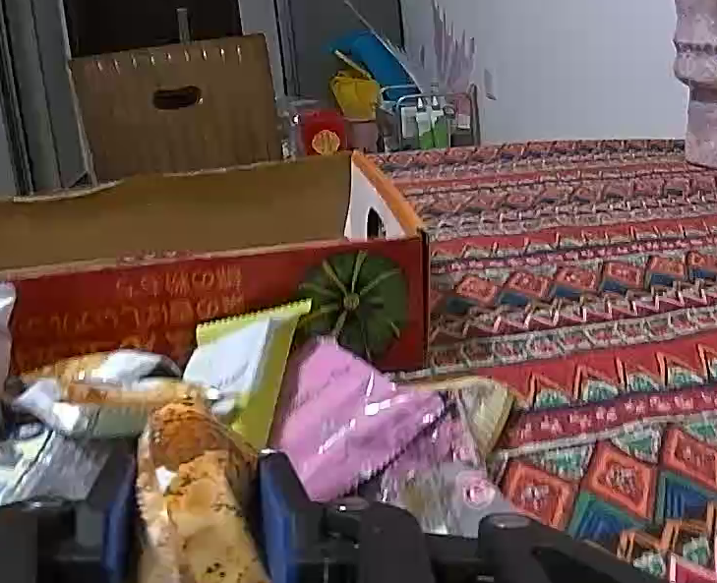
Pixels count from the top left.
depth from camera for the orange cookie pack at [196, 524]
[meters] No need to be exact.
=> 0.11
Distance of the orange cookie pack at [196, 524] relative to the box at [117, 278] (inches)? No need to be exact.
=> 9
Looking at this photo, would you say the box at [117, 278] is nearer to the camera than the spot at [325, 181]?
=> yes
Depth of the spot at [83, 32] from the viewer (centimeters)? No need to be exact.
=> 456
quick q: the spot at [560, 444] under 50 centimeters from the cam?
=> yes
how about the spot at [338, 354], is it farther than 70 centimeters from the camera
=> no
